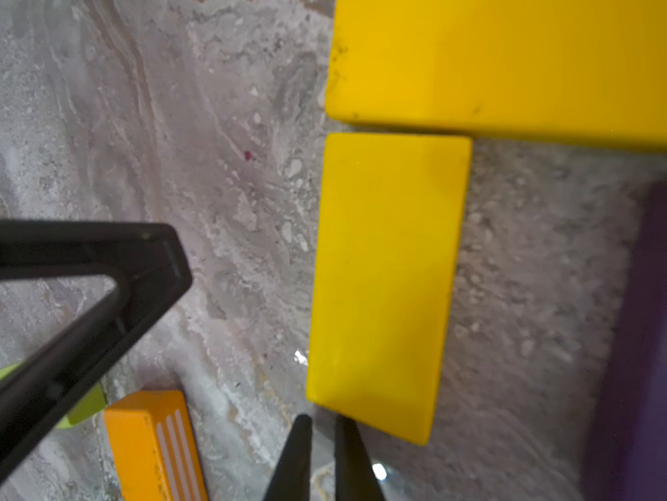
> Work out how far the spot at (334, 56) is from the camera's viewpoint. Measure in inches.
About 2.8 in from the camera.
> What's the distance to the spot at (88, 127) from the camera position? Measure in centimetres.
The camera is 12.6 cm from the spot at (88, 127).
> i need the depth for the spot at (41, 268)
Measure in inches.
2.4 in or so.
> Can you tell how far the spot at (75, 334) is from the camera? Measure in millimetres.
I'd estimate 67 mm.
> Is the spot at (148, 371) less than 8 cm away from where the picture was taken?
No
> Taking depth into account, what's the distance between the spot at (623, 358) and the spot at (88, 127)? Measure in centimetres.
Roughly 17.2 cm.
